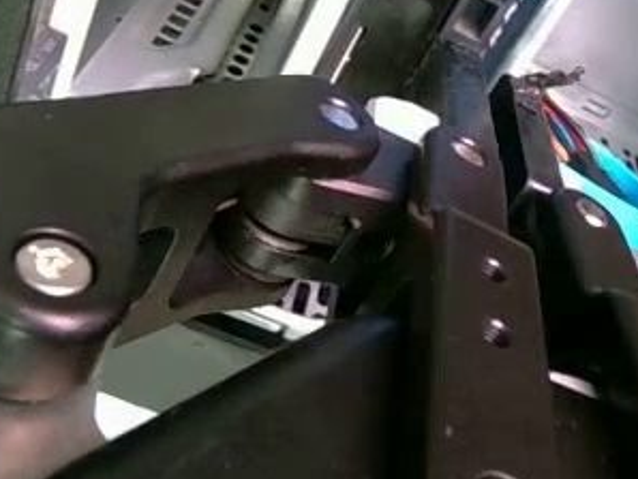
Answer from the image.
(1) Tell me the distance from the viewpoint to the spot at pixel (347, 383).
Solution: Looks like 8.1 centimeters.
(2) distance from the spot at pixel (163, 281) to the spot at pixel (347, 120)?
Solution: It comes to 3.1 centimeters.
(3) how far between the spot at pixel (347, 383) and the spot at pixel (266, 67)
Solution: It's about 16.2 centimeters.
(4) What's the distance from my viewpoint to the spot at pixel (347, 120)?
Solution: The camera is 11.1 centimeters from the spot at pixel (347, 120).
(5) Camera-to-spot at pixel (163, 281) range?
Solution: Close to 10.4 centimeters.
